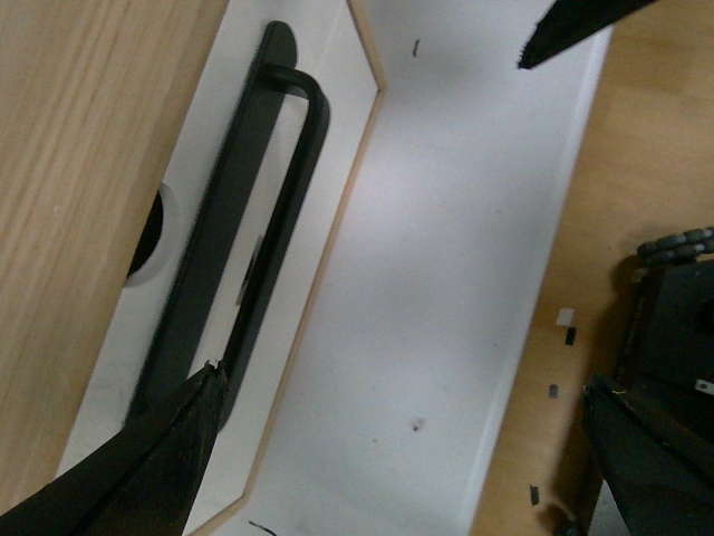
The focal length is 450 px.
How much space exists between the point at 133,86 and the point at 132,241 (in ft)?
0.169

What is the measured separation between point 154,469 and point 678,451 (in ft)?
0.288

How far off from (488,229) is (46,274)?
0.882 feet

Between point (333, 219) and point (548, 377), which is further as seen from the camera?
point (548, 377)

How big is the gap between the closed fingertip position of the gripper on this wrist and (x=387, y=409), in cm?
23.6

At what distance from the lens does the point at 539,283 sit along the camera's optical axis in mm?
314

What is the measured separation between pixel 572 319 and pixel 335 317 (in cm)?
79.2

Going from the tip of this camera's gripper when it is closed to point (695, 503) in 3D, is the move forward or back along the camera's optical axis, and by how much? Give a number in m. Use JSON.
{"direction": "back", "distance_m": 0.031}

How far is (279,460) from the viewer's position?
13.23 inches

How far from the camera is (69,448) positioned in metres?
0.151

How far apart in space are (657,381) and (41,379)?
36.33 inches

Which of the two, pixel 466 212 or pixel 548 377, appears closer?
pixel 466 212

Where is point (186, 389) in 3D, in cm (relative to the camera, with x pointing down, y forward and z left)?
(2.3, 8.7, 3.3)

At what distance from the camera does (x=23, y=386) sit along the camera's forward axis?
144mm

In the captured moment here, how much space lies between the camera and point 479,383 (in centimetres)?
31.3

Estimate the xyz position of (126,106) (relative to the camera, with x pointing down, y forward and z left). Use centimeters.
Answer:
(-5.6, 14.7, 7.7)

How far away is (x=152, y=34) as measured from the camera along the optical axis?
0.146 m

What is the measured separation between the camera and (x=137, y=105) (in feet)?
0.480

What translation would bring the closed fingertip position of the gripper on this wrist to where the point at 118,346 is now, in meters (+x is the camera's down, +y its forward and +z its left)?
(0.005, 0.059, 0.095)

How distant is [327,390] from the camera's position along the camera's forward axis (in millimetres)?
335

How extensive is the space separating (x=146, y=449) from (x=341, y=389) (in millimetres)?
269

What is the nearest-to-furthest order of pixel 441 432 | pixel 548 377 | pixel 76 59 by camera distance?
pixel 76 59
pixel 441 432
pixel 548 377

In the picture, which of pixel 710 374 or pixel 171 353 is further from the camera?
pixel 710 374

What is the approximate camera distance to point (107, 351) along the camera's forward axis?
15.6 cm

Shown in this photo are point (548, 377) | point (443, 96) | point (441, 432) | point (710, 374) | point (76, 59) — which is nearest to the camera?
point (76, 59)

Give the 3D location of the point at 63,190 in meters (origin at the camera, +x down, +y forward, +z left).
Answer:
(-0.028, 0.150, 0.100)

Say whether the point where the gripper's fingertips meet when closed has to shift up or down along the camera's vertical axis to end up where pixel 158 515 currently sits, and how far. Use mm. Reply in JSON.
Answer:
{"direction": "down", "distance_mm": 20}
